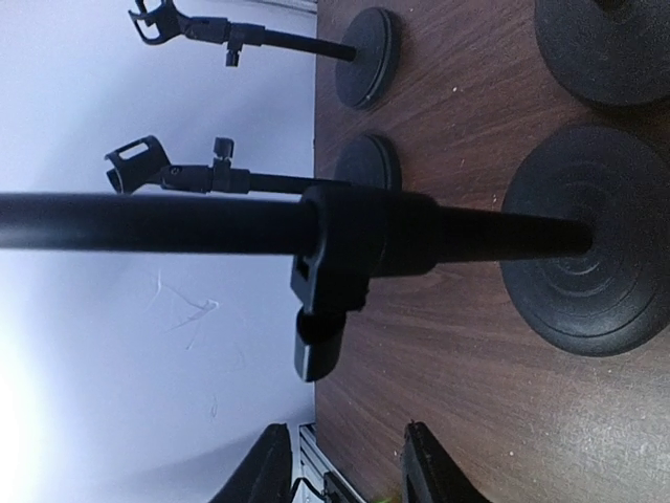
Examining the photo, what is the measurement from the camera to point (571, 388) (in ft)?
0.496

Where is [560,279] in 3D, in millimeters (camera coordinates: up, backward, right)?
(-14, -146, 104)

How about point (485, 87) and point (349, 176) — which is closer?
point (485, 87)

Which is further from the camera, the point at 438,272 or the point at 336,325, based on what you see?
the point at 438,272

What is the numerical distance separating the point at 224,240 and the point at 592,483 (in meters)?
0.210

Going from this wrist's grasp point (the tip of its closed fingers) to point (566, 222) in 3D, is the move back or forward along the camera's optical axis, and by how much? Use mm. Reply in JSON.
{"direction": "forward", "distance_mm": 31}

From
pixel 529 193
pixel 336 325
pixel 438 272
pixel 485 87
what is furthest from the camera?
pixel 438 272

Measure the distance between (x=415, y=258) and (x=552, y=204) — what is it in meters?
0.112

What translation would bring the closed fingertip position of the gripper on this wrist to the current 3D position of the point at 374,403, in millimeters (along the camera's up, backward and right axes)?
(-101, -242, 33)

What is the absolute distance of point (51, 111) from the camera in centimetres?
37.0

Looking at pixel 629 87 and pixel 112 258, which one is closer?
pixel 629 87

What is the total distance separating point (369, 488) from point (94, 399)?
0.406 m

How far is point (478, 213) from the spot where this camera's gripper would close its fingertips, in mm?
75

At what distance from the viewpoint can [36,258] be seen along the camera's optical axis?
1.215 ft

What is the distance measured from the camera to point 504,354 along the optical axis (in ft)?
0.645

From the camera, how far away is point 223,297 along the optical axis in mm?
490

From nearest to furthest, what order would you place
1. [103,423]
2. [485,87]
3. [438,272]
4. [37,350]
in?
[485,87]
[438,272]
[37,350]
[103,423]

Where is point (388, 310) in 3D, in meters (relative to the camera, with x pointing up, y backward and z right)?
(-0.056, -0.316, 0.044)

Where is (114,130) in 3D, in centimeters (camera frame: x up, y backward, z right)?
(16.8, -41.6, -32.0)

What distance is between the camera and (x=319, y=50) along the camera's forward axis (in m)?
0.314

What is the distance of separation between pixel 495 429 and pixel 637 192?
16.6 centimetres

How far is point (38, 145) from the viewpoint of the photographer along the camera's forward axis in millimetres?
364

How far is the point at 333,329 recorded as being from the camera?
0.082 metres

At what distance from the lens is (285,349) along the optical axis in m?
0.528

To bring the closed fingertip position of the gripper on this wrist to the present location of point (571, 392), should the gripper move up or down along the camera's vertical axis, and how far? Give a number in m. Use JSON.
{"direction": "down", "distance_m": 0.022}

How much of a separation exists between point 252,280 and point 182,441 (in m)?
0.286

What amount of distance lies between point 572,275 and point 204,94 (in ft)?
1.683
